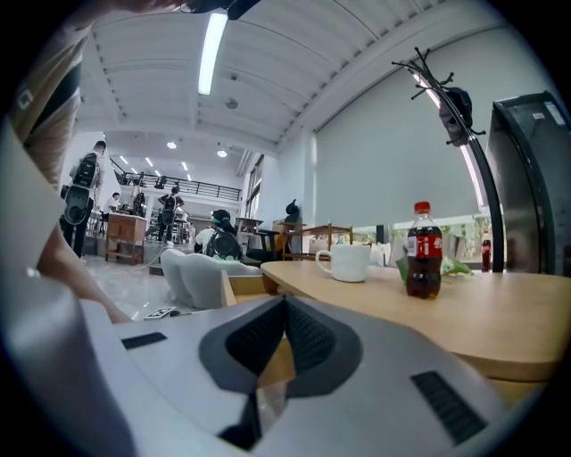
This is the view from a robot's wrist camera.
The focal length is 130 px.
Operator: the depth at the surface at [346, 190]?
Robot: 5.0 feet
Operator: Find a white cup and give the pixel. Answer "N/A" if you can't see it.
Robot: [350, 261]
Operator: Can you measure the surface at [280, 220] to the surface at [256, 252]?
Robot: 3.6 feet
